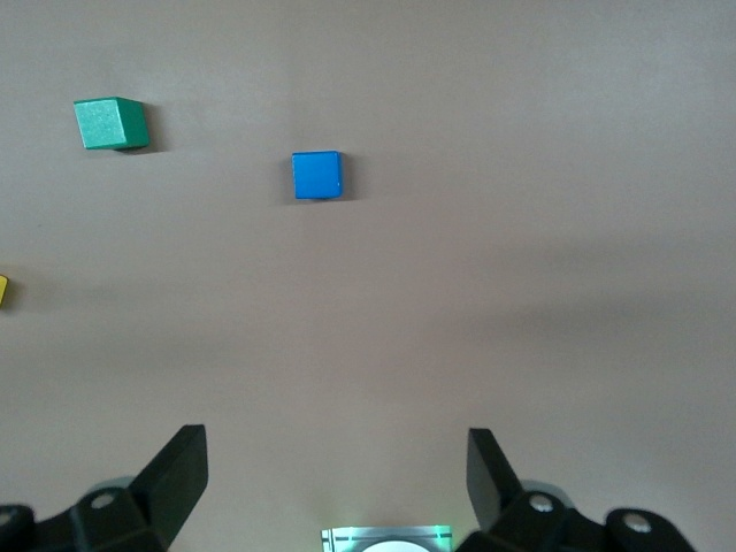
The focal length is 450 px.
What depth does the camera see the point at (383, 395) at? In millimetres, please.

609

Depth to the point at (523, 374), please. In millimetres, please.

596

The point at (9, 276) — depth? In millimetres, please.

575

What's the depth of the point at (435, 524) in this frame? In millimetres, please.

665

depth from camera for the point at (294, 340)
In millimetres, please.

591

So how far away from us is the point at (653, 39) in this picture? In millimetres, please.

487

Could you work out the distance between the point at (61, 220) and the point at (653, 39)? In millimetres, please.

730

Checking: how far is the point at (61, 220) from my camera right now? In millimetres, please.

554

